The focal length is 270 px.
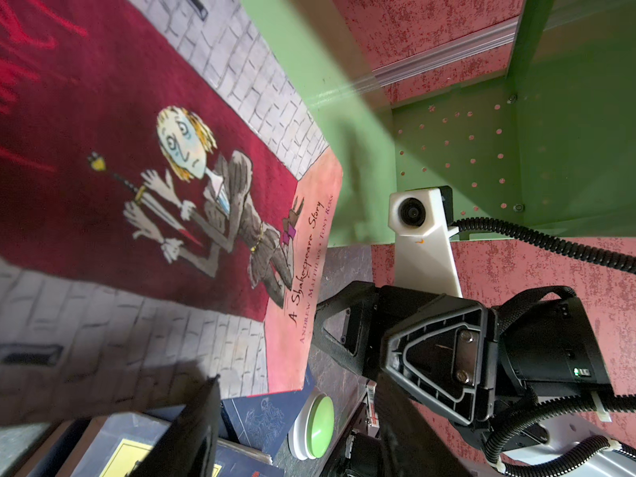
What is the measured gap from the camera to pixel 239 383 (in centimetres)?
10.5

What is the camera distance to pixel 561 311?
0.22 meters

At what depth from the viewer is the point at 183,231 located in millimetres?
85

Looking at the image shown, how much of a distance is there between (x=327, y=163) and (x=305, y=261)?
0.214ft

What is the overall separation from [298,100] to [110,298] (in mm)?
123

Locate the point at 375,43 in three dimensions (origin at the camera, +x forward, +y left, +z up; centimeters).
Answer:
(62.3, -12.9, 41.9)

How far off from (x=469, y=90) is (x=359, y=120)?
0.20 meters

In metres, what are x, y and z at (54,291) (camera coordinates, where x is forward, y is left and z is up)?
(0.056, 0.060, -0.011)

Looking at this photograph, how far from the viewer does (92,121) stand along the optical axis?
60mm

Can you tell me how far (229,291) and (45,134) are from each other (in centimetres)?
6.9

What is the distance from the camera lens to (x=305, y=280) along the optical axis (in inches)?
6.03

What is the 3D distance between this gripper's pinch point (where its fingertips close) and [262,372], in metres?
0.03

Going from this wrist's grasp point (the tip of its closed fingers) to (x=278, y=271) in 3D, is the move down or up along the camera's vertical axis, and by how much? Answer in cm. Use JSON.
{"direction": "up", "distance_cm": 3.5}

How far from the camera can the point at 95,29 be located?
0.198ft

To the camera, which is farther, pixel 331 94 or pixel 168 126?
pixel 331 94

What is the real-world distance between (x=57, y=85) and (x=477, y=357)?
0.20m

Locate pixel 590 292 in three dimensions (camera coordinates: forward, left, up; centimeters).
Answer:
(59.9, -56.0, -10.4)

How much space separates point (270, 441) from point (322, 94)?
32.4 cm

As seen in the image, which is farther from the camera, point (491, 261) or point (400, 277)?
point (491, 261)

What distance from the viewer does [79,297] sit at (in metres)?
0.06

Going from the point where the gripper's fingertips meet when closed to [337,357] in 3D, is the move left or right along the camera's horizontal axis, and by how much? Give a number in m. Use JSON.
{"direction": "right", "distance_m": 0.020}

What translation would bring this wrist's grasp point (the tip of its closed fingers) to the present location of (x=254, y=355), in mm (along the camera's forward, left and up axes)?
(19, 20, 3)

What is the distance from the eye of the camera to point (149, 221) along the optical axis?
0.07m

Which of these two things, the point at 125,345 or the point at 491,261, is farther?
the point at 491,261

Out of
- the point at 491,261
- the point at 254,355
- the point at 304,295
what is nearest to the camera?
the point at 254,355

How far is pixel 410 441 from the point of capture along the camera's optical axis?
0.227ft

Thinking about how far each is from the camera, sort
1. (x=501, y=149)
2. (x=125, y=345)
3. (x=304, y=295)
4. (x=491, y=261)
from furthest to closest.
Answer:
(x=491, y=261)
(x=501, y=149)
(x=304, y=295)
(x=125, y=345)
